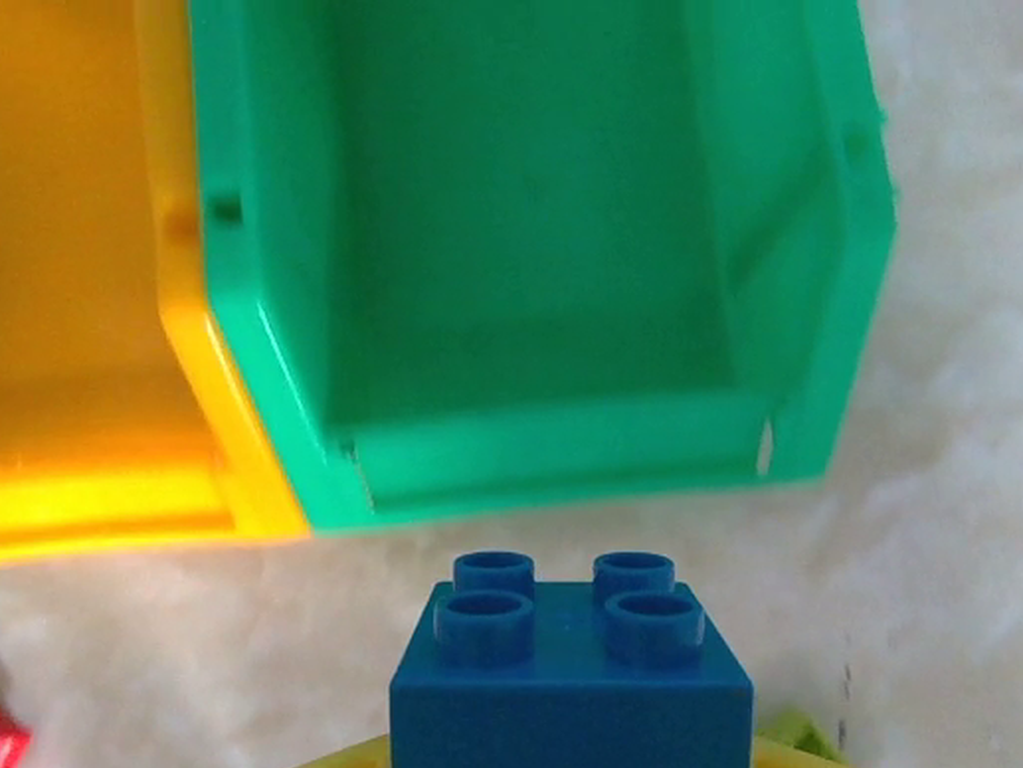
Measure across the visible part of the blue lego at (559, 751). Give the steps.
Real size ~ 2.9 cm
Endpoints: (392, 751), (748, 751)
Apparent size = 748 - 392 = 356 px
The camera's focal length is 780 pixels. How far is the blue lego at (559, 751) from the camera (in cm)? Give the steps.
Distance = focal length * real size / apparent size = 780 * 2.9 / 356 = 6.4 cm
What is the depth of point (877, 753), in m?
0.206
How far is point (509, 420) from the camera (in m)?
0.166
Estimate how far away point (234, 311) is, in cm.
13.7
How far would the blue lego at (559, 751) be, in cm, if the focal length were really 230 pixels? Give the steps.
Distance = focal length * real size / apparent size = 230 * 2.9 / 356 = 1.9 cm
